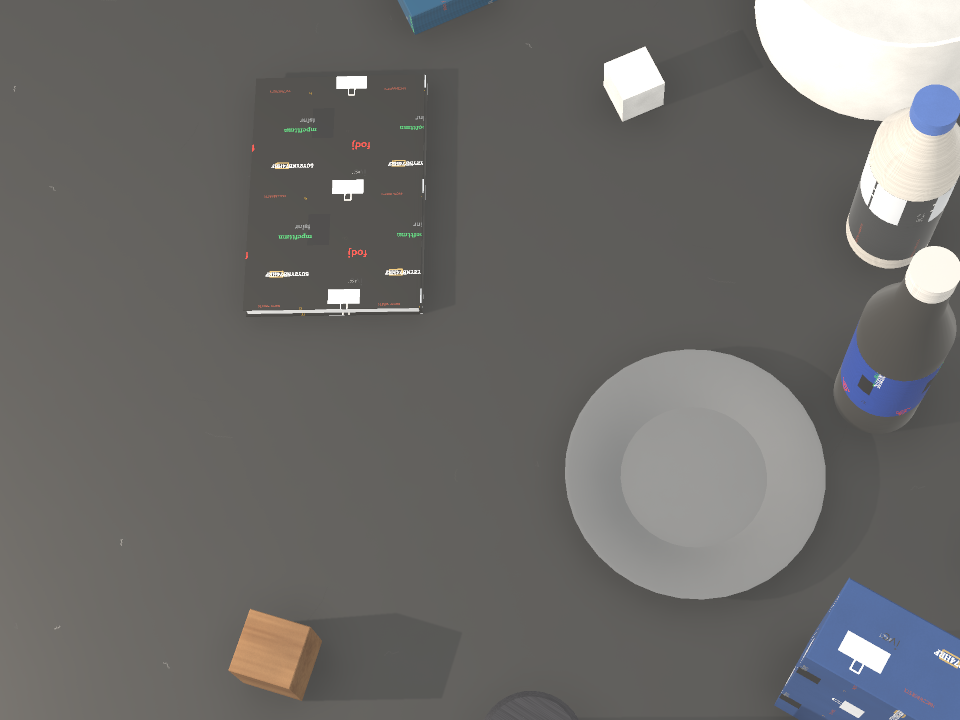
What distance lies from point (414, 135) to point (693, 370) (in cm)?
28.1

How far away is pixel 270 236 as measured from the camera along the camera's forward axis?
4.225 ft

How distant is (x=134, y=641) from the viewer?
1.204m

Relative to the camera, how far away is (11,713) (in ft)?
3.913

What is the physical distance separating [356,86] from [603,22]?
0.657 feet

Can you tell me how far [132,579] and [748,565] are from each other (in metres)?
0.433

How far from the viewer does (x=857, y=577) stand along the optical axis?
1187 mm

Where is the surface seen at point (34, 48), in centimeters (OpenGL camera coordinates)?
(-35.5, 24.8, -137.1)

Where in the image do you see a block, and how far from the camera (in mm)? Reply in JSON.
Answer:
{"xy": [634, 84], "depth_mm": 1288}

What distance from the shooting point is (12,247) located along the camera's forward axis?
131.3 cm

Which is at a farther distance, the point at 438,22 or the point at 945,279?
the point at 438,22

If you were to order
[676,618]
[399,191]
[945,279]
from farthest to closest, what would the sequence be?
[399,191] > [676,618] > [945,279]

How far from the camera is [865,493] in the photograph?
120.7 cm

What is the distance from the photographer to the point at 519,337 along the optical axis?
1.263 m

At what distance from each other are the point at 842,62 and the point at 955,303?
0.193 metres

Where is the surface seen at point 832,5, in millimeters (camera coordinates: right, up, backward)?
(274, 275, -1334)

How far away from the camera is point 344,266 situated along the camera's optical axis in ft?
4.186
